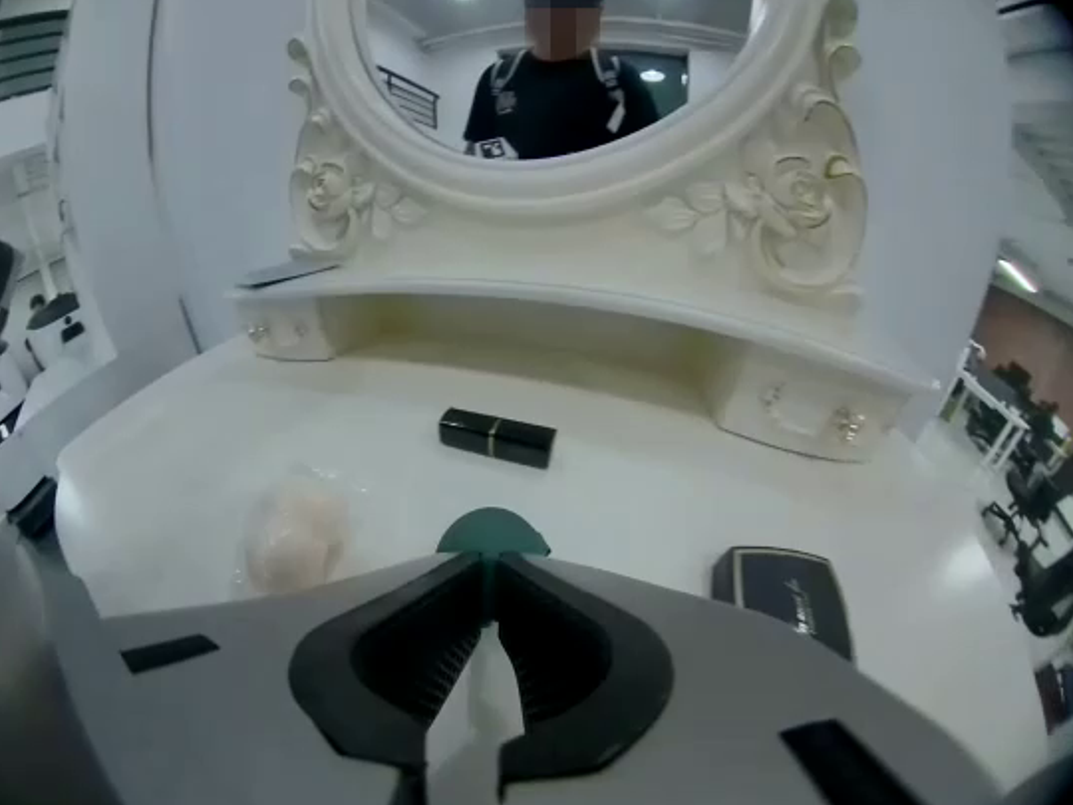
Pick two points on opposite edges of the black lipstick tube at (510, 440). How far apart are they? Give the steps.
Real span ≈ 7.4 cm
Endpoints: (437, 425), (550, 449)
Span in pixels = √((550 − 437)² + (449 − 425)²) = 116 px
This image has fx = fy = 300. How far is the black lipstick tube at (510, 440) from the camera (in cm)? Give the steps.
Distance = focal length × real span ÷ span in pixels = 300 × 7.4 ÷ 116 = 19.1 cm
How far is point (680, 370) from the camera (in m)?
0.281
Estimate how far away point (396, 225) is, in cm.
31.5
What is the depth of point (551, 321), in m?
0.310
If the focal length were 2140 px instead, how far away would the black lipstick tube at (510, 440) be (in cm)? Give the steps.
Distance = focal length × real span ÷ span in pixels = 2140 × 7.4 ÷ 116 = 136.5 cm
